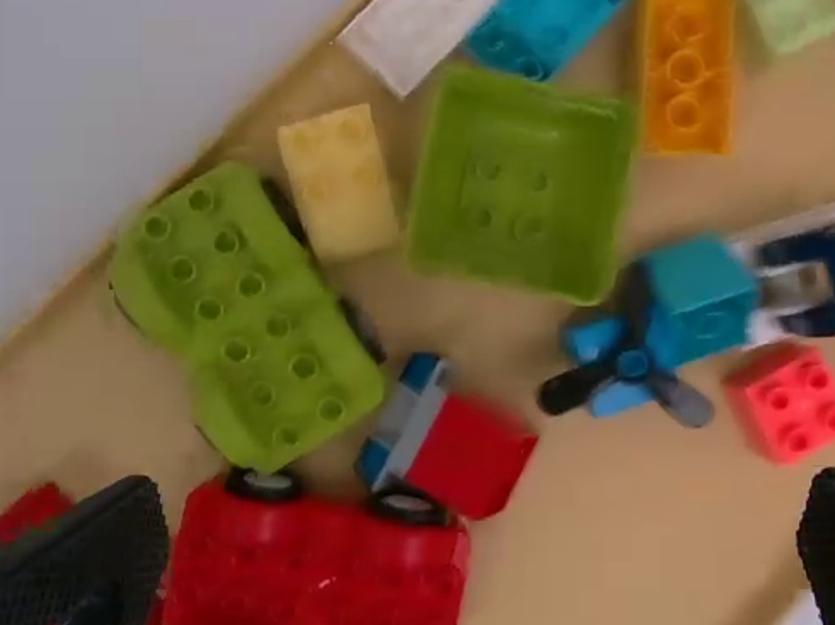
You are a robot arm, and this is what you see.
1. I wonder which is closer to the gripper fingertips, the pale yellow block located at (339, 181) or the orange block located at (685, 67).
The pale yellow block
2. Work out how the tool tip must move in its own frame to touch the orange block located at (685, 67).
Right: 7 cm, up: 3 cm and forward: 17 cm
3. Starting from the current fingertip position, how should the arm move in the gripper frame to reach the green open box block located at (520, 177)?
Right: 1 cm, up: 0 cm and forward: 15 cm
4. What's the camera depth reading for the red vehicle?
About 22 cm
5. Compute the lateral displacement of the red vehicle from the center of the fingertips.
Left: 5 cm
